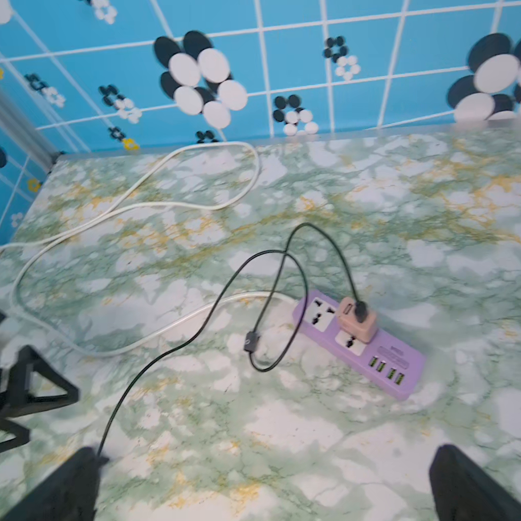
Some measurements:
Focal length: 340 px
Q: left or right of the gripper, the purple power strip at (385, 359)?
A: Easy: right.
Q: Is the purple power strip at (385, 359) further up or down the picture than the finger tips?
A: In the picture, the purple power strip at (385, 359) appears further up.
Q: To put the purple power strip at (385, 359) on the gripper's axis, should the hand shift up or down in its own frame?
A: Move the gripper down.
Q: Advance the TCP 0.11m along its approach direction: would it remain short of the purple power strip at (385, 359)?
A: yes
